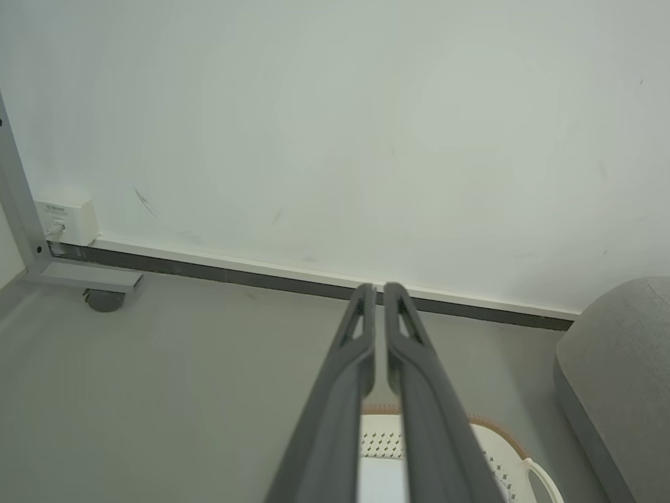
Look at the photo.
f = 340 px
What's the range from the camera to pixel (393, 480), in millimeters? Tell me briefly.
Pixel (393, 480) sits 444 mm from the camera.
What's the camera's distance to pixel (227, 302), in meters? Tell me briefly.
The distance from the camera to pixel (227, 302) is 0.768 m.
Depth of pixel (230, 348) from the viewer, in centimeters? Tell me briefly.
Along the camera's viewing axis, pixel (230, 348) is 66.8 cm out.
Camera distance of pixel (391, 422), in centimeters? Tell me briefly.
The distance between the lens and pixel (391, 422) is 44.5 cm.
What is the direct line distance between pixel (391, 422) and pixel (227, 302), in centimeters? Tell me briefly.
The vector from pixel (391, 422) to pixel (227, 302) has a length of 46.3 cm.
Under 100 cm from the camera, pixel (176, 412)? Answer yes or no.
yes
